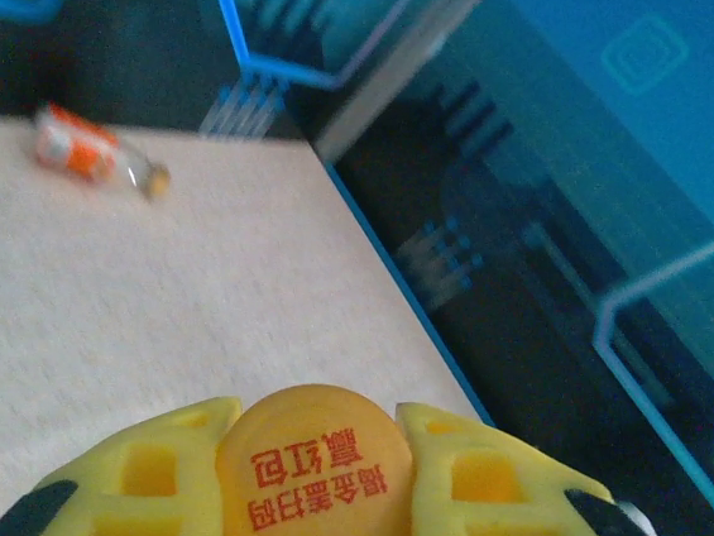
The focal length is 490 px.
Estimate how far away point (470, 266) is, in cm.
81.0
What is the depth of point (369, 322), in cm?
75.5
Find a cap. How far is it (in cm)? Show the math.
Position in the image: (314, 467)
Edge pixels: (216, 469), (412, 469)
Size in the image = 412 − 216 = 196 px
True size ≈ 2.7 cm
Distance from the camera = focal length × true size / size in the image = 490 × 2.7 / 196 = 6.8 cm
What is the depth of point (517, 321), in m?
0.765
